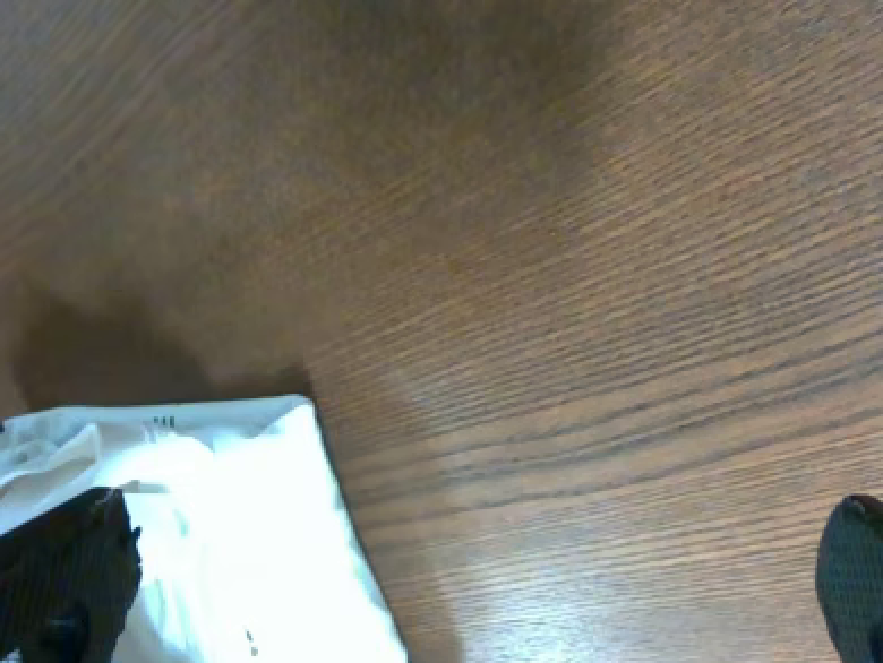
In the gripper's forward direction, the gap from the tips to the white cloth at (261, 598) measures 5 in.
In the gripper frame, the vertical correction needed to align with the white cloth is 6 in down.
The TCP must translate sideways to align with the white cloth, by 3 in to the left.
